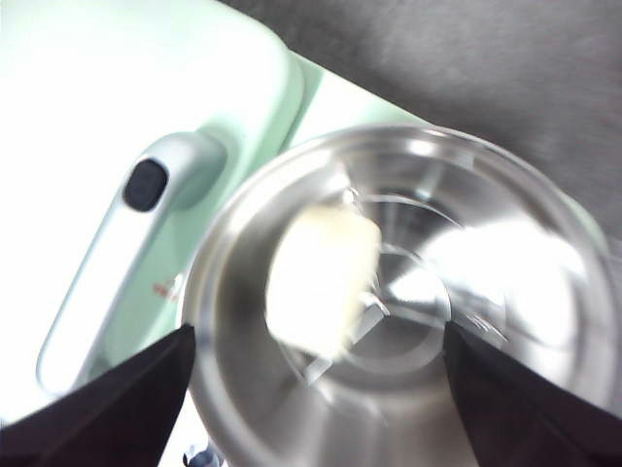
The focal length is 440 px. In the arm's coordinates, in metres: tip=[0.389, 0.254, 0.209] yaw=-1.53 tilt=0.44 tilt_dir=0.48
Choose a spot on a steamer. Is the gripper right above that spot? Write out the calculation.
Steamer: at (389, 303)
Where the gripper would land: (347, 307)
Error right in the image: about 0.016 m
Error up in the image: about -0.001 m
Image right, in the arm's axes = (cos(yaw), sin(yaw)) = (cos(-1.53), sin(-1.53)) = (0.041, -0.999)
Image up, in the arm's axes = (-sin(yaw), cos(yaw)) = (0.999, 0.041)
Move = error right * image right + error up * image up = 0.016 * (0.041, -0.999) + (-0.001) * (0.999, 0.041) = (0.000, -0.016) m
Goal = tip + move = (0.389, 0.254) + (0.000, -0.016) = (0.389, 0.238) m
Distance to move = sqrt(0.000^2 + (-0.016)^2) = 0.016 m
Lined up (within 0.02 m)? 0.016 < 0.02, so yes
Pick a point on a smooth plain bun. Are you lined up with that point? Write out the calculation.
Smooth plain bun: at (321, 277)
Where the gripper would land: (347, 307)
Error right in the image: about -0.011 m
Error up in the image: about 0.012 m
Image right, in the arm's axes = (cos(yaw), sin(yaw)) = (cos(-1.53), sin(-1.53)) = (0.041, -0.999)
Image up, in the arm's axes = (-sin(yaw), cos(yaw)) = (0.999, 0.041)
Move = error right * image right + error up * image up = -0.011 * (0.041, -0.999) + 0.012 * (0.999, 0.041) = (0.012, 0.011) m
Goal = tip + move = (0.389, 0.254) + (0.012, 0.011) = (0.401, 0.265) m
Distance to move = sqrt(0.012^2 + 0.011^2) = 0.016 m
Lined up (within 0.02 m)? 0.016 < 0.02, so yes
